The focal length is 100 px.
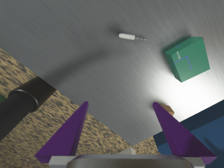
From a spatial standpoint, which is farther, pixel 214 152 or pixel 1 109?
pixel 214 152

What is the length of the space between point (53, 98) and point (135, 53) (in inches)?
52.34

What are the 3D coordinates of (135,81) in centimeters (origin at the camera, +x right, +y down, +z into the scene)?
(7.1, -0.7, 30.2)

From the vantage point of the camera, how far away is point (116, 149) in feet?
5.76

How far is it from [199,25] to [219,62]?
4.72 inches

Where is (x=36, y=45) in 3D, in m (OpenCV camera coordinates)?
(-0.190, -0.098, 0.263)

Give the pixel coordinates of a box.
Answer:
(188,58)

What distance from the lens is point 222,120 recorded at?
52.2 centimetres

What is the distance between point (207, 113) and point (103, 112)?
631mm

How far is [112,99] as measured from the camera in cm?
33.4

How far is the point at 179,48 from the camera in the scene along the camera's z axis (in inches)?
9.18

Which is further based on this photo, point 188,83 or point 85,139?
point 85,139

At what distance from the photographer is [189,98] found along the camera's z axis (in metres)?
0.32

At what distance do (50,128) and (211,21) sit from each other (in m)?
1.93

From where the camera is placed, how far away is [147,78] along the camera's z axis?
29.6cm

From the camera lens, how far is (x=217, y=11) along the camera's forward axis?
0.724ft

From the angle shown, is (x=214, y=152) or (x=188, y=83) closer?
(x=188, y=83)

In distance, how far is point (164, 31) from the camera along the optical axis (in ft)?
0.79

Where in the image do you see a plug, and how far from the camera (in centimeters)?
[131, 37], 24.0 centimeters
